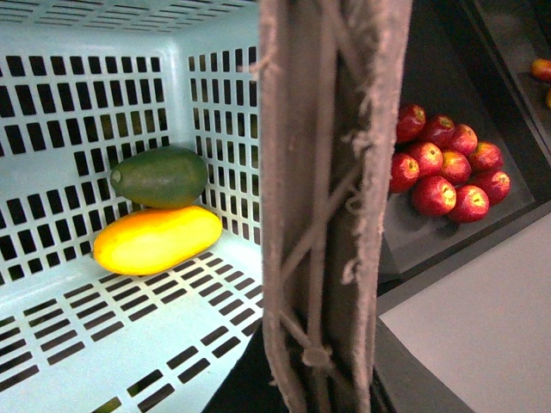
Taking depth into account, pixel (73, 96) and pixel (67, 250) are 13.7 cm apart.
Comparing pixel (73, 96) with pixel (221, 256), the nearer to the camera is pixel (73, 96).
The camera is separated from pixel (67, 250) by 31.4 cm.
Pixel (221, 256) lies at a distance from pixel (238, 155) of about 10.0 cm.
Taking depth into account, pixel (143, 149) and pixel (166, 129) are 3.1 cm apart.
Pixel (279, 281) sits 5.2 cm from the camera.
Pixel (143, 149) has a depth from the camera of 33.0 cm.
